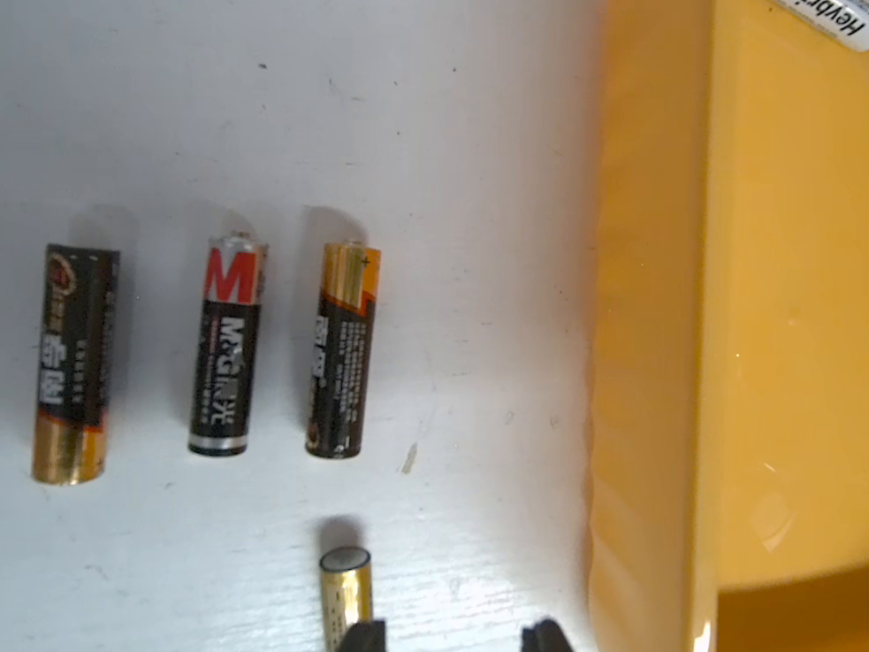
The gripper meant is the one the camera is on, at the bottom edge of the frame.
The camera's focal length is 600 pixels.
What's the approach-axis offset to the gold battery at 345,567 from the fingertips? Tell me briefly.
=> 4.3cm along the approach axis.
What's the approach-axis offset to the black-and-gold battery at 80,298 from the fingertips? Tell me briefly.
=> 5.2cm along the approach axis.
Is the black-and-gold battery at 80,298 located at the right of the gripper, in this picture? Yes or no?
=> No
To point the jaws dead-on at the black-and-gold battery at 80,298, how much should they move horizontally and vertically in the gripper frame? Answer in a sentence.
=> Move the gripper 8.1cm to the left and 3.2cm up.
